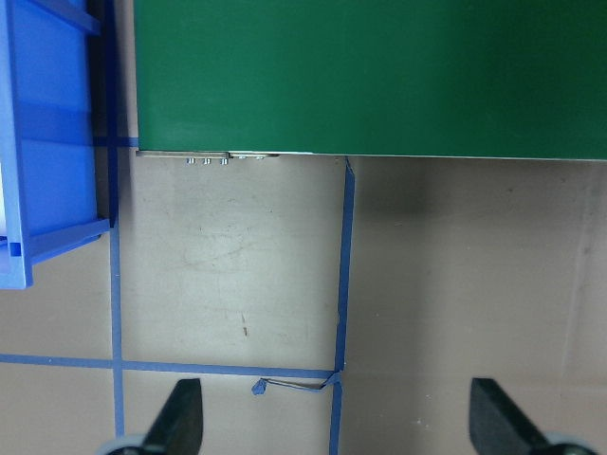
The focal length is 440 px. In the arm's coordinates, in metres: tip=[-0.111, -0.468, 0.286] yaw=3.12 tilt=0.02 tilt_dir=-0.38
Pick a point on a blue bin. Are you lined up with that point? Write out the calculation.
Blue bin: pixel (49, 218)
Going straight down, the gripper lands at: (324, 254)
Gap right in the image ≈ -0.229 m
Gap up in the image ≈ 0.048 m
Image right, in the arm's axes = (cos(yaw), sin(yaw)) = (cos(3.12), sin(3.12)) = (-1.000, 0.022)
Image up, in the arm's axes = (-sin(yaw), cos(yaw)) = (-0.022, -1.000)
Move = gap right · image right + gap up · image up = -0.229 · (-1.000, 0.022) + 0.048 · (-0.022, -1.000) = (0.228, -0.053) m
New position = tip + move = (-0.111, -0.468) + (0.228, -0.053) = (0.117, -0.521) m
Distance to move = √(0.228² + (-0.053)²) = 0.234 m
Lined up (within 0.02 m)? 0.234 ≥ 0.02, so no
